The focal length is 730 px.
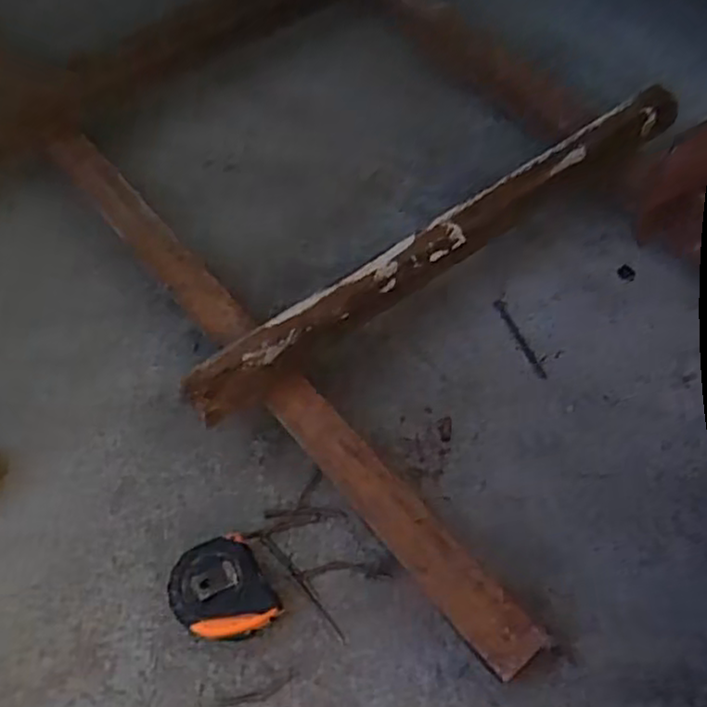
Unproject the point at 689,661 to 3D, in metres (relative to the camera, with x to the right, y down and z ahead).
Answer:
(0.276, 0.253, 0.601)

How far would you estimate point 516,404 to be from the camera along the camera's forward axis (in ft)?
2.397

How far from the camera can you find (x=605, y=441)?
70.0 centimetres

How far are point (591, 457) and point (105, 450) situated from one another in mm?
473

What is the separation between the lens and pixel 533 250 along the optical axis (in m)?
0.802

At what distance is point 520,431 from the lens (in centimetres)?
71.4

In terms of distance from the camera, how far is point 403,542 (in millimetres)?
623

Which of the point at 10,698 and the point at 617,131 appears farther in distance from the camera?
the point at 617,131

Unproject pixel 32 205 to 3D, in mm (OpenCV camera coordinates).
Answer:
(-370, -170, 843)

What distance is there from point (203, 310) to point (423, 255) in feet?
0.768

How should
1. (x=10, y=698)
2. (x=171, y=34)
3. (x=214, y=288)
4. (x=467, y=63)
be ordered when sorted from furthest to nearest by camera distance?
(x=467, y=63) → (x=171, y=34) → (x=214, y=288) → (x=10, y=698)

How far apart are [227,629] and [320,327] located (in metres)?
0.282

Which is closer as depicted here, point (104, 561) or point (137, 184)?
point (104, 561)

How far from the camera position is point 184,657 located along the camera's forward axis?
24.65 inches

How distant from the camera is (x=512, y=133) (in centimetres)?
96.6

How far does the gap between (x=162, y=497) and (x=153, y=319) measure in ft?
0.714

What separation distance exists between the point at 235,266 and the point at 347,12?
0.439 meters

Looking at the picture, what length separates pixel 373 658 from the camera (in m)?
0.617

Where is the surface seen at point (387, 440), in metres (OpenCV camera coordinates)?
(0.034, 0.086, 0.725)

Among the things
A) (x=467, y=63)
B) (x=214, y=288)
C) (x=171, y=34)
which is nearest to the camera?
(x=214, y=288)

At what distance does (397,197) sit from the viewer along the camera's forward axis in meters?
0.881

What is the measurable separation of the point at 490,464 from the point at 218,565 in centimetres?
26.9

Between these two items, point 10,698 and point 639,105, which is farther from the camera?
point 639,105
